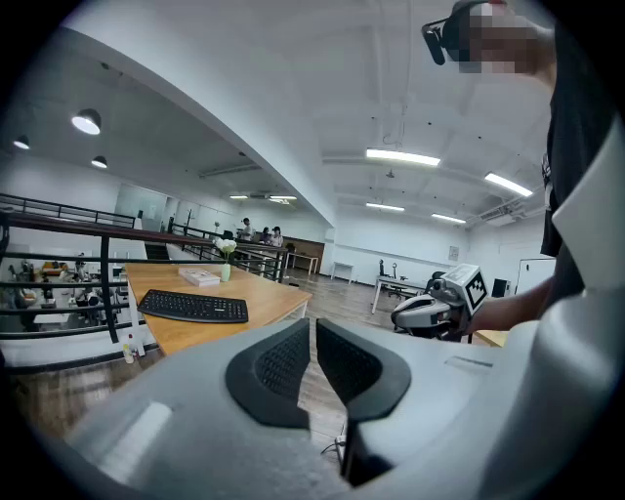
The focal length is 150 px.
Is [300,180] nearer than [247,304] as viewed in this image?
No

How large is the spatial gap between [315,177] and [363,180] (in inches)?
64.31

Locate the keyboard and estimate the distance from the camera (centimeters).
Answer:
[192,308], 47.5 centimeters

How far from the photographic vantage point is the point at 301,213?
6.276 metres

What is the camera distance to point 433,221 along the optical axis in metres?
4.945

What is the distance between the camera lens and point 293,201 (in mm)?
6178

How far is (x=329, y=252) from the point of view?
6042 mm

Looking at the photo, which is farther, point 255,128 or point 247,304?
point 255,128

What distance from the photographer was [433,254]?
4.895 metres

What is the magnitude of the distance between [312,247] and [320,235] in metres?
0.620

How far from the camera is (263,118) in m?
1.528

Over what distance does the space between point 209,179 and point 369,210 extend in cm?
702.6

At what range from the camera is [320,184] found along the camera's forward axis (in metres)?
3.910

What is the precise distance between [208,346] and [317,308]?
303.3 cm

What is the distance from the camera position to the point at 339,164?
347.8 centimetres

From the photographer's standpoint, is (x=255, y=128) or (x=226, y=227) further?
(x=226, y=227)

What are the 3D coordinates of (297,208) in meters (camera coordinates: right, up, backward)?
(-0.661, 1.792, -6.319)

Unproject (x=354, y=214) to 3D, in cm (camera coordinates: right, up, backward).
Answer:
(170.1, 143.0, -582.4)
